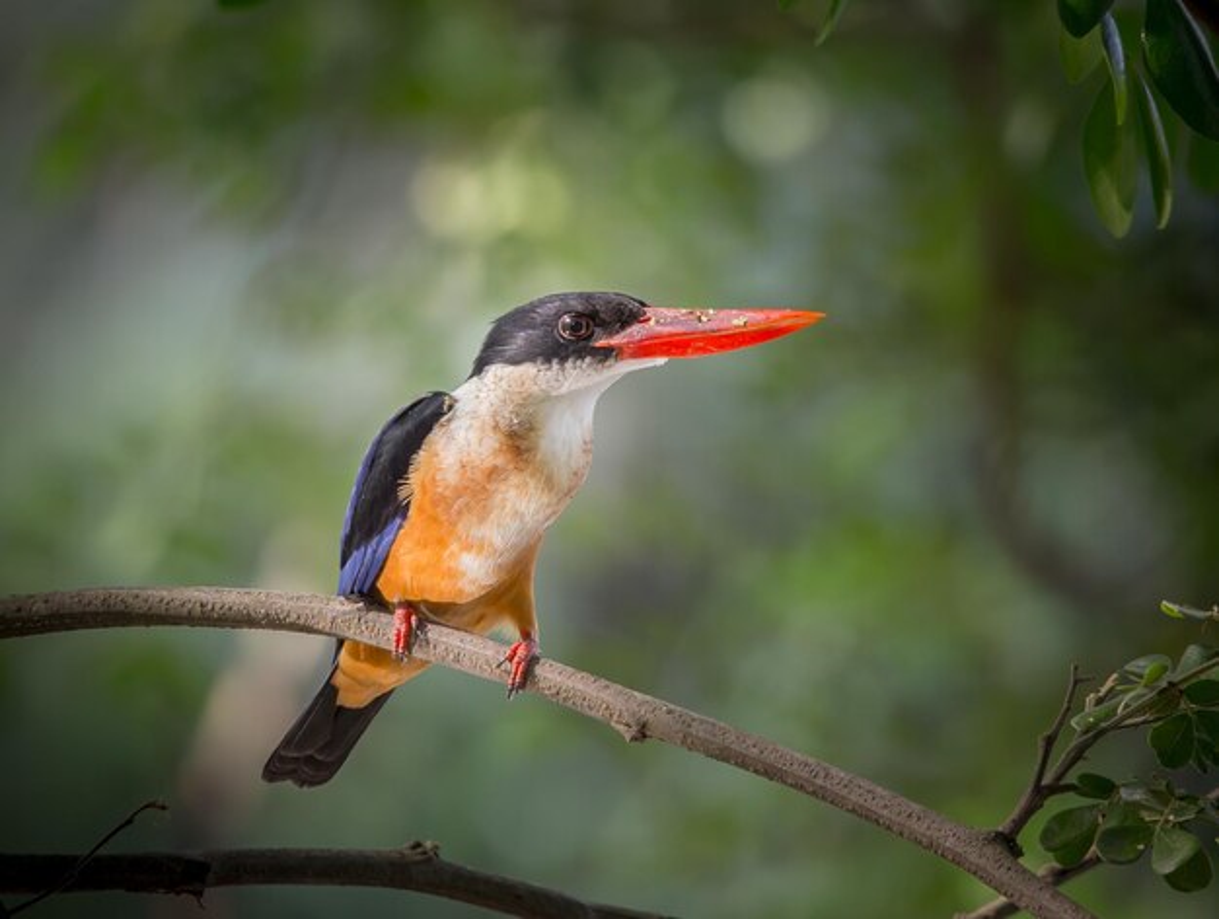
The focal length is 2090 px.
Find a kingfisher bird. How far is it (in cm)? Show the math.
Position in the image: (485, 491)
Opposite edges: (263, 775), (641, 300)
Size in the image = √((641 − 263)² + (775 − 300)²) = 607 px
Actual size ≈ 20.0 cm
Depth = focal length × actual size / size in the image = 2090 × 20.0 / 607 = 68.9 cm
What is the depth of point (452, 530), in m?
0.689
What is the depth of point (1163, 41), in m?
0.567
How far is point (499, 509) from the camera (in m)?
0.680
